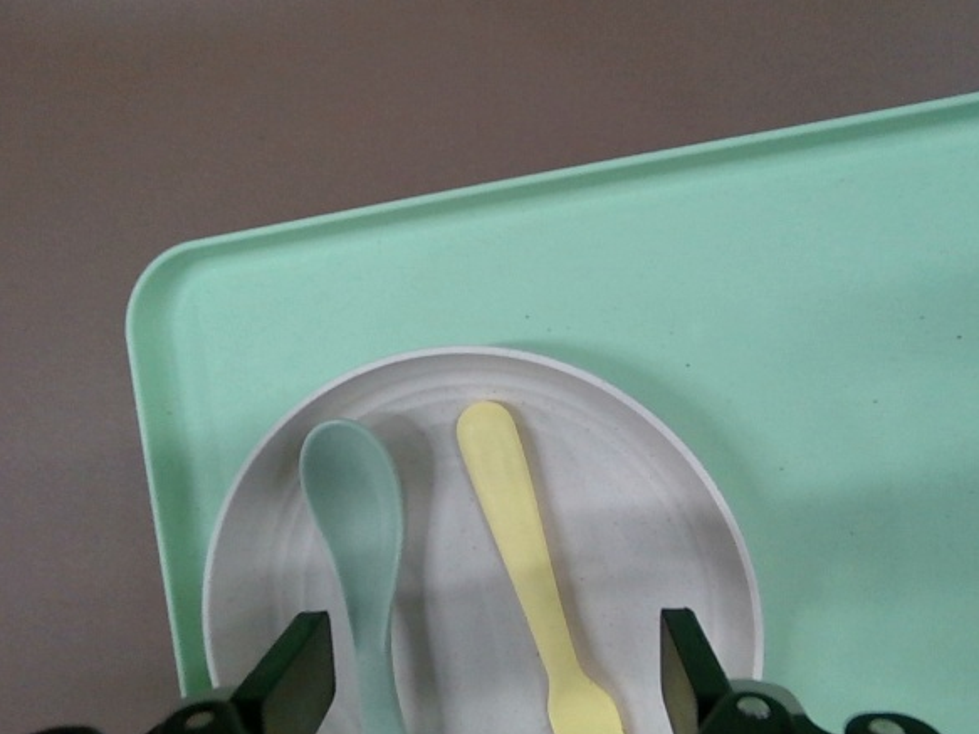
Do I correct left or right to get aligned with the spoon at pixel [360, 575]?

left

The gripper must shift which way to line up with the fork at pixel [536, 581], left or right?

right

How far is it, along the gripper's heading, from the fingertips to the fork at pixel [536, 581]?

6.8 cm

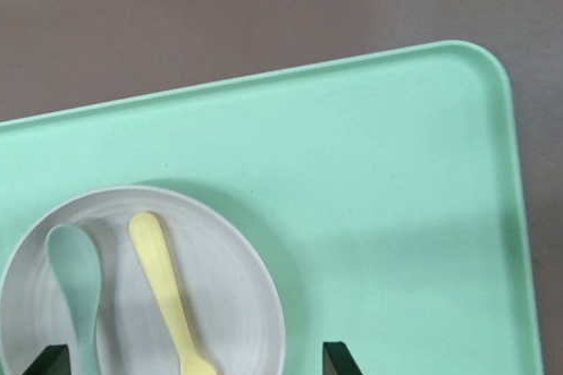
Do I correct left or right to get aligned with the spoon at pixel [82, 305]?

left

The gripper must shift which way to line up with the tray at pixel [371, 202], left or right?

right

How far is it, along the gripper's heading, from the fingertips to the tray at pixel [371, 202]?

12.6 cm

